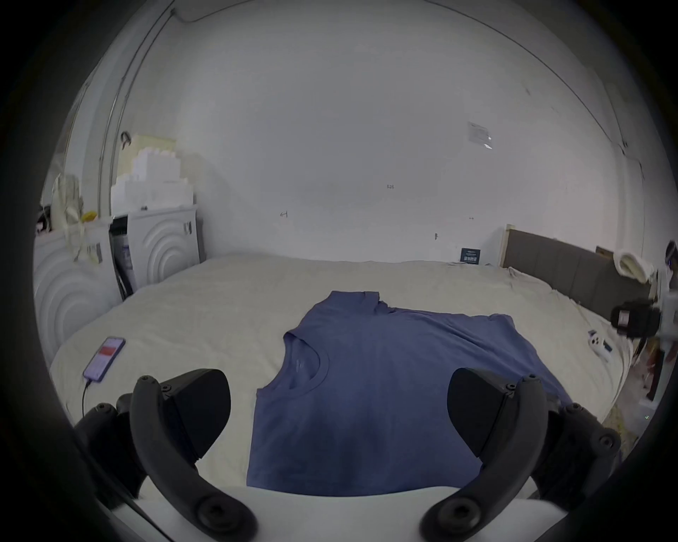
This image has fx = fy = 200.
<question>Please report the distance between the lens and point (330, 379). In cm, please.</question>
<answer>Approximately 33.0 centimetres.</answer>
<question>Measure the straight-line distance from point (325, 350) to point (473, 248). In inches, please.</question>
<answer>Approximately 52.1 inches.</answer>
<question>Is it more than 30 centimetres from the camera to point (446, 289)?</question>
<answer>Yes.</answer>
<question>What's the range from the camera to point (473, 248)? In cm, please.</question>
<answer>Approximately 122.2 centimetres.</answer>
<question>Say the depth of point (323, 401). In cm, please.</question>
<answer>Approximately 28.2 centimetres.</answer>
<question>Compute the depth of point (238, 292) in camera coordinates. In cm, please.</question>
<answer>Approximately 64.9 centimetres.</answer>
